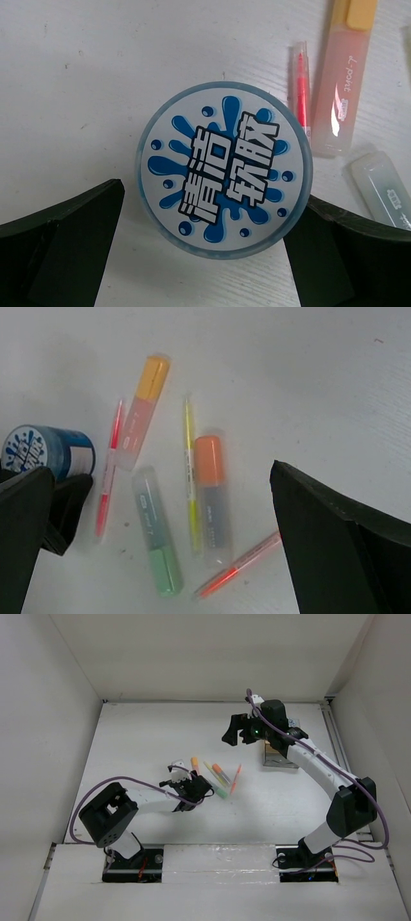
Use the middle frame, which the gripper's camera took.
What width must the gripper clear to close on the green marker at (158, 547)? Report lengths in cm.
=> around 2.3 cm
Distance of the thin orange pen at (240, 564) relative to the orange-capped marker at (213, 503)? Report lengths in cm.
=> around 5.8 cm
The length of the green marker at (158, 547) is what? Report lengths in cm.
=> around 12.2 cm
